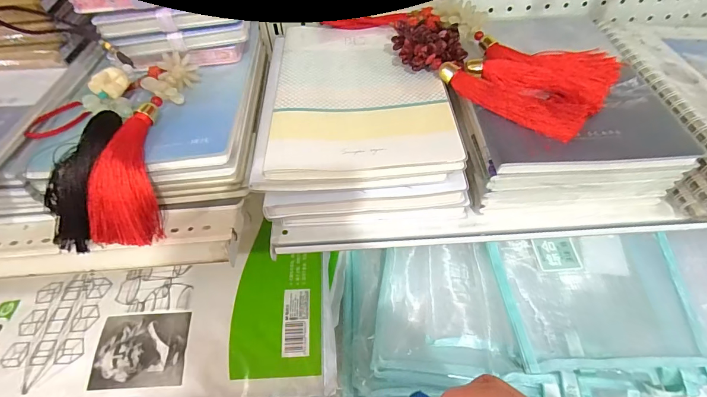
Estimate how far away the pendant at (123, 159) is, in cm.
34.5
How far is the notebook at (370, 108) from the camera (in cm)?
39.9
